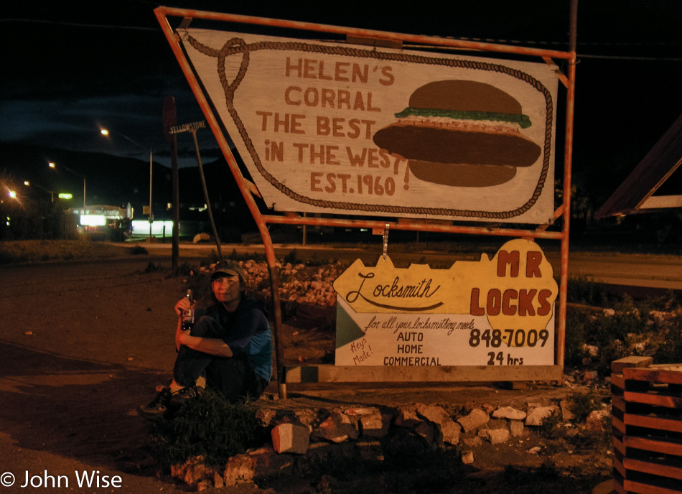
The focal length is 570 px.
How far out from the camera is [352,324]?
538cm

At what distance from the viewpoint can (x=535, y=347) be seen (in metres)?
5.68

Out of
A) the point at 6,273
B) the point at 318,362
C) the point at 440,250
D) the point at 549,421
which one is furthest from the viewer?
the point at 440,250

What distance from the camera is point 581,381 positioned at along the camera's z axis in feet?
20.6

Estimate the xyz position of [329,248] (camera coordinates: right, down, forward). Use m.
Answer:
(-0.59, 0.10, 30.45)

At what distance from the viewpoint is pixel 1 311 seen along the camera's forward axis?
441 inches

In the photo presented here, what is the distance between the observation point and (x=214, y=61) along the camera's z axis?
5113 millimetres

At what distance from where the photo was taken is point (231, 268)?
488 cm

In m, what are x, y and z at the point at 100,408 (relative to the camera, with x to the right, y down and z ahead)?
(-2.54, 1.71, 6.07)

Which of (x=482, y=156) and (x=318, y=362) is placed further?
(x=318, y=362)

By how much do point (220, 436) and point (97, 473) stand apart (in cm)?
105

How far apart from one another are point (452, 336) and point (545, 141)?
2175 mm

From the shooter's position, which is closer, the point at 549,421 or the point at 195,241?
the point at 549,421

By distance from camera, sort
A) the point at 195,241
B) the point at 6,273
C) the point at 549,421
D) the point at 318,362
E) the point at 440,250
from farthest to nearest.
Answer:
the point at 195,241 > the point at 440,250 > the point at 6,273 > the point at 318,362 > the point at 549,421

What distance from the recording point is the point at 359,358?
5.36 meters

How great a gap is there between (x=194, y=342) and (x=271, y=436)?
0.99 metres

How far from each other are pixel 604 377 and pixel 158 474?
481 centimetres

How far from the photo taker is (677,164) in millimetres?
4266

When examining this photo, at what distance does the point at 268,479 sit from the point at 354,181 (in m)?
2.69

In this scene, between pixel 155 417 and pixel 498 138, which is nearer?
pixel 155 417

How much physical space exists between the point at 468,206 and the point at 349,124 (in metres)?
1.41

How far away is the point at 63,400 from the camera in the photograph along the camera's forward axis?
249 inches

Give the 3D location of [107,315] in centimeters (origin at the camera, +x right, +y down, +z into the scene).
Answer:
(-463, 136, 1138)
